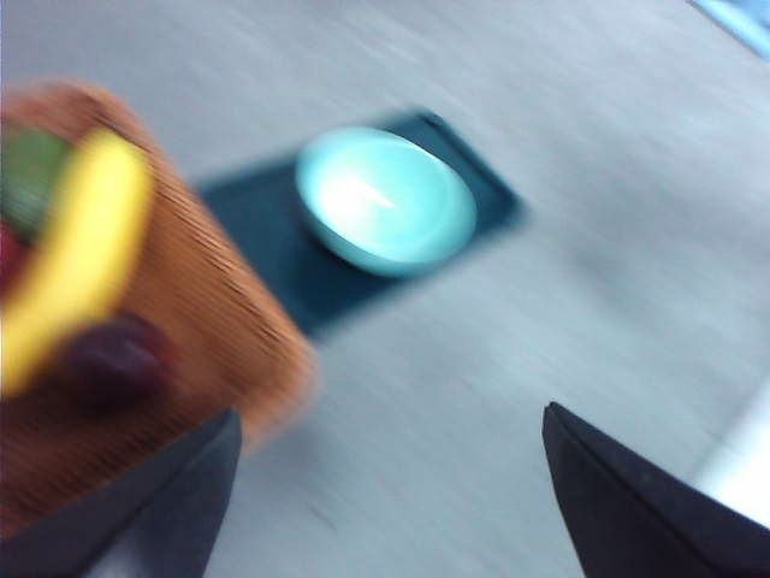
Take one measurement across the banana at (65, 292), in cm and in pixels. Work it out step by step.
Physical span ≈ 16.4 cm
Endpoints: (22, 392), (131, 145)
Span in pixels = √((131 - 22)² + (392 - 145)²) = 270 px
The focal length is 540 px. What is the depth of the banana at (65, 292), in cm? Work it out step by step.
Depth = focal length · physical span / span in pixels = 540 · 16.4 / 270 = 32.8 cm
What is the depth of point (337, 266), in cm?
42.8
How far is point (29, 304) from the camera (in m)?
0.302
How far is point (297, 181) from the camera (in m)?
0.466
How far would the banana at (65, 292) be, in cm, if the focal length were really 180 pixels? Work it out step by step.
Depth = focal length · physical span / span in pixels = 180 · 16.4 / 270 = 10.9 cm
